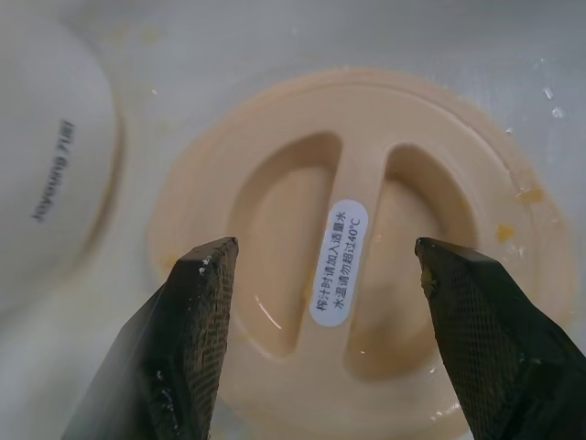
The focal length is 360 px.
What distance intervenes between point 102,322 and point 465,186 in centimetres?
14.6

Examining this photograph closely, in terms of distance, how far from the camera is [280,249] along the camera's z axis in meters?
0.12

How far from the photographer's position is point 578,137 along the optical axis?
0.12 meters

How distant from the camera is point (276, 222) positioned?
0.12 metres

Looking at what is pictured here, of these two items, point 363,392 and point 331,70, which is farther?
point 331,70

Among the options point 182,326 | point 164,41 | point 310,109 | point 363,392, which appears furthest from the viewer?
point 164,41

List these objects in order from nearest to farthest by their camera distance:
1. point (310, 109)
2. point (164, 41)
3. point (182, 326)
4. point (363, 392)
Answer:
point (182, 326)
point (363, 392)
point (310, 109)
point (164, 41)

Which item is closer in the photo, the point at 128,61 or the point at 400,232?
the point at 400,232

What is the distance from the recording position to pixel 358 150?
0.12 metres

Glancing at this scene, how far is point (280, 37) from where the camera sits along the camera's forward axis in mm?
145

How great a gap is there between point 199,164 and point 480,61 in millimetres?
112

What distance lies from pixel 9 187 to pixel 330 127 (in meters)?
0.10

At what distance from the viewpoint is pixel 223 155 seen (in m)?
0.13

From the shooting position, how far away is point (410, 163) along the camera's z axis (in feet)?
0.39

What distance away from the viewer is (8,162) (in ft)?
0.34

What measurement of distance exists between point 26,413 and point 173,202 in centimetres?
10.7

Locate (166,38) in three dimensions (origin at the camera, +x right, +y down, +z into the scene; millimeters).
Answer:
(-56, -83, 158)

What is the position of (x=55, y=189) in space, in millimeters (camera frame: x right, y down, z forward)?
(-81, -12, 121)

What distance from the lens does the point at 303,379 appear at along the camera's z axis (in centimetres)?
10.8

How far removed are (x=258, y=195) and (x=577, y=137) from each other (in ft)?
0.36

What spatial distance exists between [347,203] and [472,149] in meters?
0.05

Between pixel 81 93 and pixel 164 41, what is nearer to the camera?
pixel 81 93

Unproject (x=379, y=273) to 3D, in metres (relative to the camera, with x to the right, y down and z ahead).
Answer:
(0.029, 0.017, 0.120)
